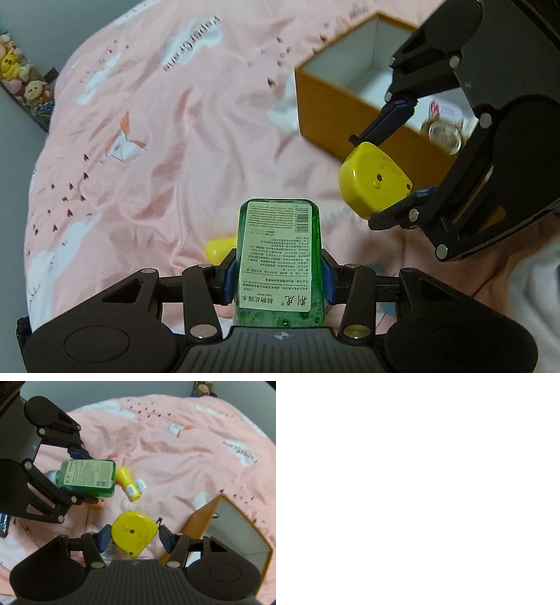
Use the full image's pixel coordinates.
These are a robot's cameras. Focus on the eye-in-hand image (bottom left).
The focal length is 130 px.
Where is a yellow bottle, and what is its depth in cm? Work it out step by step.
Position in the image: (128, 482)
Edge pixels: (118, 467), (135, 501)
Span in the image = sqrt((135 - 118)^2 + (501 - 467)^2) = 38 px
Real span ≈ 8.4 cm
Depth = focal length * real span / span in the image = 130 * 8.4 / 38 = 28.7 cm
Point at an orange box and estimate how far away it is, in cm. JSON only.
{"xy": [198, 526], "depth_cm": 18.6}
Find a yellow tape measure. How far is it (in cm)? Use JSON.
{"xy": [133, 532], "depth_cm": 13.0}
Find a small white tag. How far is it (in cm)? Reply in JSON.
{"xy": [141, 484], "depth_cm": 27.0}
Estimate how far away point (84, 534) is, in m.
0.10
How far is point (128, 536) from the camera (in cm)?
12.9
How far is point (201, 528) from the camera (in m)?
0.17
